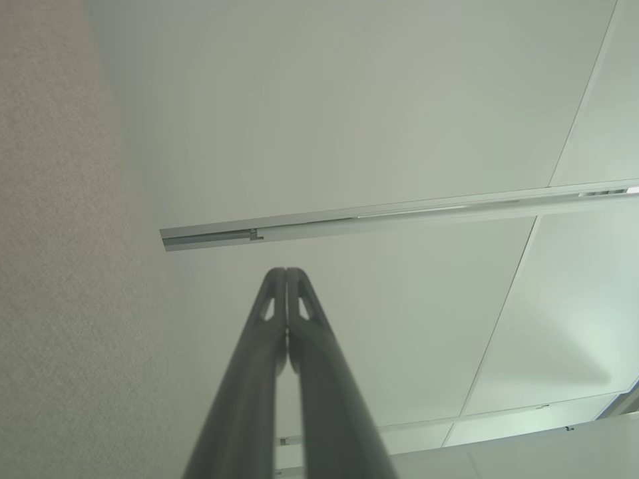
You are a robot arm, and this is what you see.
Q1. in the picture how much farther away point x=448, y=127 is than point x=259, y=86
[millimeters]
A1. 82

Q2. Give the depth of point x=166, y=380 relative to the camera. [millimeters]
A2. 364

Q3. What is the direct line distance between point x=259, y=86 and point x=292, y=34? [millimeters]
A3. 91

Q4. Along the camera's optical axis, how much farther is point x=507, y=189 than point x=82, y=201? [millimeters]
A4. 455

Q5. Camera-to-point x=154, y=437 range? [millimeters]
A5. 310

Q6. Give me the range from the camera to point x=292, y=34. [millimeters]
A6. 511

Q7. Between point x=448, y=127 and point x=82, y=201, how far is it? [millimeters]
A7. 596

